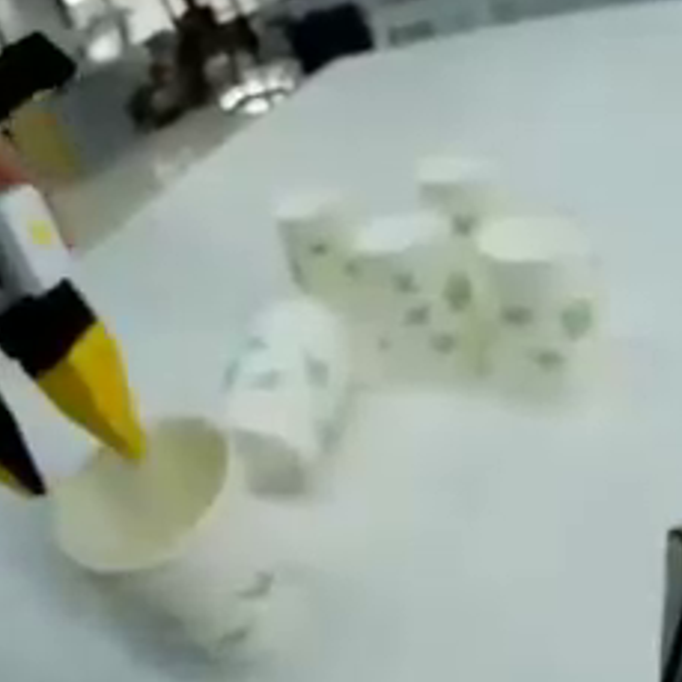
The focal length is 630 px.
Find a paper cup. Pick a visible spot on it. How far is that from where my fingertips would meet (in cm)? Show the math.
Where the fingertips would meet: at (356, 513), depth ≈ 12.8 cm
Paper cup: at (287, 379), depth ≈ 30.0 cm
Ahead = object depth - fingertip depth = 30.0 - 12.8 = 17.2 cm
Right of the fingertips ≈ -1.9 cm
Down from the fingertips ≈ 0.4 cm
Straight-line distance = √(ahead² + right² + down²) = √(17.2² + (-1.9)² + 0.4²) = 17.3 cm
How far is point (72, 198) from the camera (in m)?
4.606
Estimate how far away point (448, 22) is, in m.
1.164
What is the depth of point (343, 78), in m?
1.114
